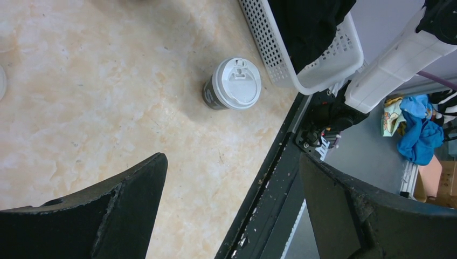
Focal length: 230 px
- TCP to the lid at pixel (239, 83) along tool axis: 222 millimeters.
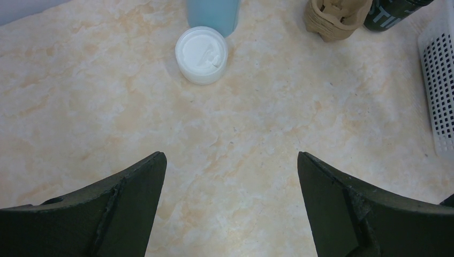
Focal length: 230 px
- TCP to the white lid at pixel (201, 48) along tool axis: 297 millimeters.
